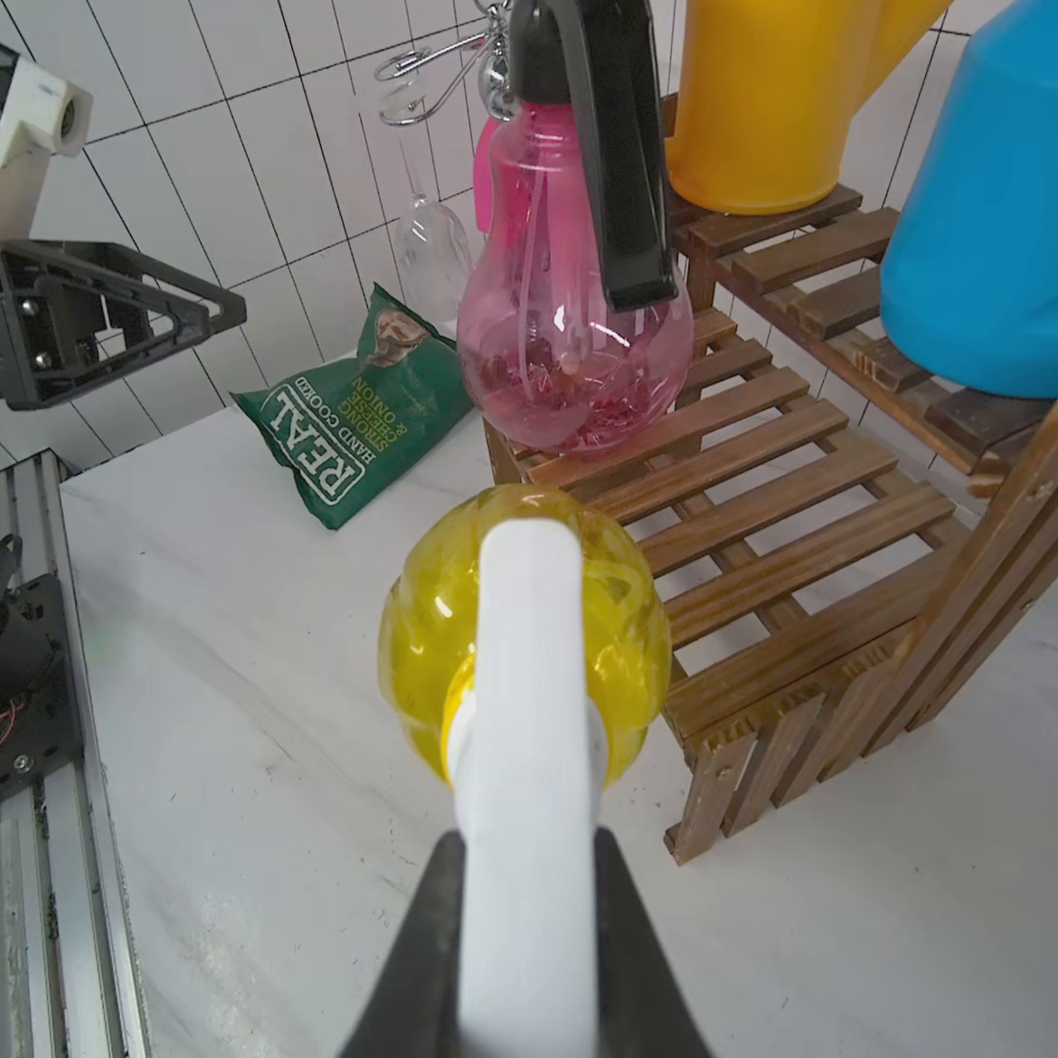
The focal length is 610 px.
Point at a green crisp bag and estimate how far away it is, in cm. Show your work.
Position in the image: (354, 419)
Edge pixels: (283, 464), (444, 338)
Apparent size = sqrt((444 - 283)^2 + (464 - 338)^2) = 204 px
Physical size ≈ 20.8 cm
Depth = focal length * physical size / apparent size = 610 * 20.8 / 204 = 62.2 cm
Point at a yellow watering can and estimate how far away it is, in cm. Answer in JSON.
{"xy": [799, 42], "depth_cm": 28.1}
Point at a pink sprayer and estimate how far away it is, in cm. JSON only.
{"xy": [577, 321], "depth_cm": 32.2}
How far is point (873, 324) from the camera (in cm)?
28.8
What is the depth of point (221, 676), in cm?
50.5
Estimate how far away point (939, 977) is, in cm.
33.8
